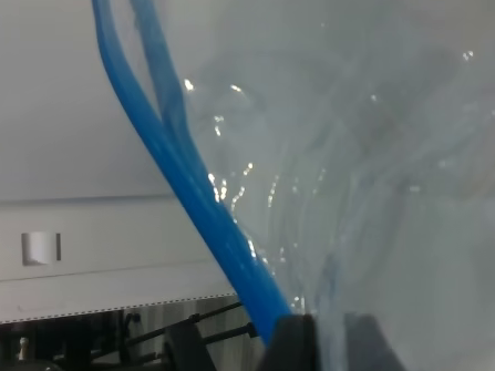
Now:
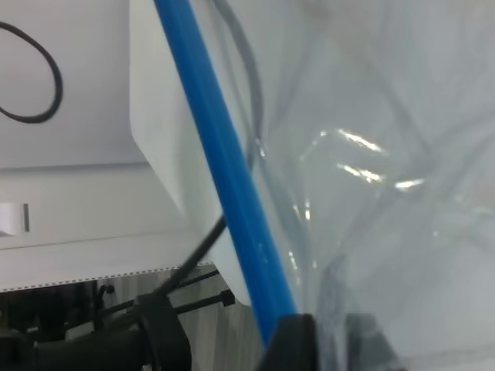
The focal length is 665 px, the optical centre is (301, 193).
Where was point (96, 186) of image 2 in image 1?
[126, 216]
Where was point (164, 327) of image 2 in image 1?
[193, 358]
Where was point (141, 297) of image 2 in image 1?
[168, 327]
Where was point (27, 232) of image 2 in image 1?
[58, 260]
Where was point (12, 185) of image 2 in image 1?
[45, 215]
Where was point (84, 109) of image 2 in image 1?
[118, 141]
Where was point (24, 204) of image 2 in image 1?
[57, 233]
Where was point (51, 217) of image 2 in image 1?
[82, 246]
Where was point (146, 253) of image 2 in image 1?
[174, 282]
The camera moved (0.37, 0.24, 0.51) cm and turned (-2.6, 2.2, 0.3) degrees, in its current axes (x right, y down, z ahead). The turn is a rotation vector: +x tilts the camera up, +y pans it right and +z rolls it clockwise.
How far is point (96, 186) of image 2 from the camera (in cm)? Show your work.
In image 1: (126, 216)
Lens distortion: small
Corrected for the turn = (126, 216) rotated by (2.6, -2.2, -0.3) degrees = (99, 187)
Disparity in x = 99 - 96 = 3 px, too small to triangulate
Depth by eye ≈ 145.9 cm
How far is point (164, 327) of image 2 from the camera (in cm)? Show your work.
In image 1: (193, 358)
Lens distortion: small
Corrected for the turn = (193, 358) rotated by (2.6, -2.2, -0.3) degrees = (169, 328)
Disparity in x = 169 - 164 = 5 px, too small to triangulate
Depth by eye ≈ 58.5 cm
